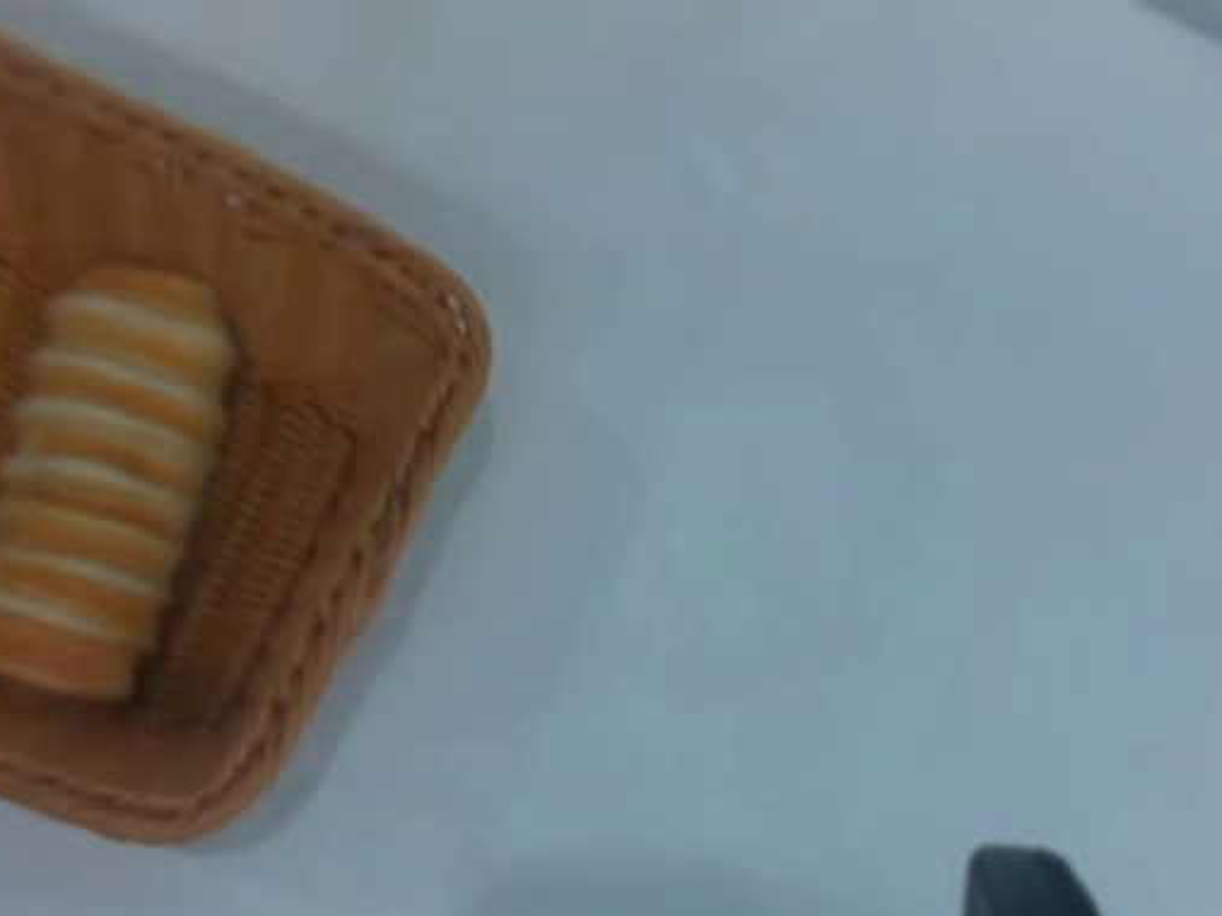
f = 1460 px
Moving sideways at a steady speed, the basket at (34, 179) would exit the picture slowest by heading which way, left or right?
right
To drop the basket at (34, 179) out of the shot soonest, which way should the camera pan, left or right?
right
